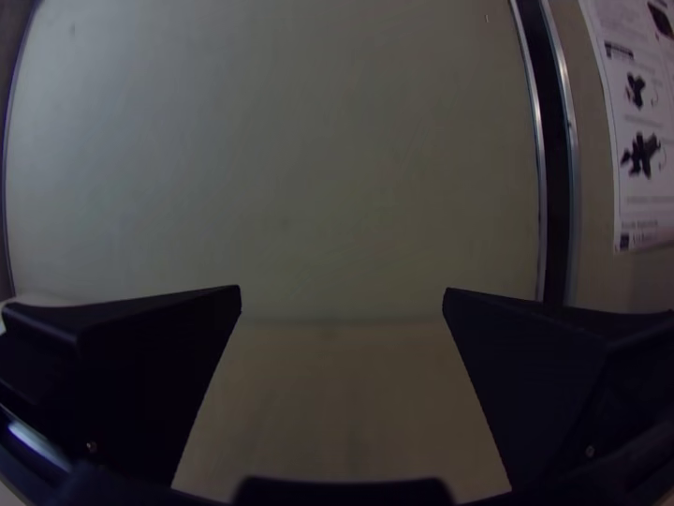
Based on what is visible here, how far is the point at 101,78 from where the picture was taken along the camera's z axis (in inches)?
21.26

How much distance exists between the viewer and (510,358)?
0.227 feet

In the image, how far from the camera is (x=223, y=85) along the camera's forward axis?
0.535 metres

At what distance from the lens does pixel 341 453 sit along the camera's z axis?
0.256 metres

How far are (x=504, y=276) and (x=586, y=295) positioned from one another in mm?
227

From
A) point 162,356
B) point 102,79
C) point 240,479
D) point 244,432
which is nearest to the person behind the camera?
point 162,356

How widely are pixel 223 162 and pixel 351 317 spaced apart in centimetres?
37.2

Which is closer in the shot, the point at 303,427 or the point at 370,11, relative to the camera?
the point at 303,427

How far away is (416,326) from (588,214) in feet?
1.411

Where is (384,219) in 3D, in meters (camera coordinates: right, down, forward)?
(0.083, -0.058, 0.557)

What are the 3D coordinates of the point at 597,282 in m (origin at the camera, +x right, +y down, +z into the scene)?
(0.570, 0.086, 0.536)

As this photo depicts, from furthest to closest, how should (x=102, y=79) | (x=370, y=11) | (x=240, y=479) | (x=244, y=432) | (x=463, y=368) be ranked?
(x=102, y=79)
(x=370, y=11)
(x=463, y=368)
(x=244, y=432)
(x=240, y=479)

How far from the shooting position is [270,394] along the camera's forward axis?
0.357 metres

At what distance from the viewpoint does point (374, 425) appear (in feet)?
0.970

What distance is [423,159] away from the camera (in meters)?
0.537

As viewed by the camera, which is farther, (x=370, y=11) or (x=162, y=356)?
(x=370, y=11)

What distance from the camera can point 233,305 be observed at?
0.337ft

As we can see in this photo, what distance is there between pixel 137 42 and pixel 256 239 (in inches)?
22.05

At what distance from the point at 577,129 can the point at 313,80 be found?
0.545 meters

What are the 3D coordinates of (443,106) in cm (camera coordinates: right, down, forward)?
(19.4, -26.3, 51.8)

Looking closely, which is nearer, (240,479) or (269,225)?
(240,479)

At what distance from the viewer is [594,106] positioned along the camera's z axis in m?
0.472

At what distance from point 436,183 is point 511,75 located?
283 mm
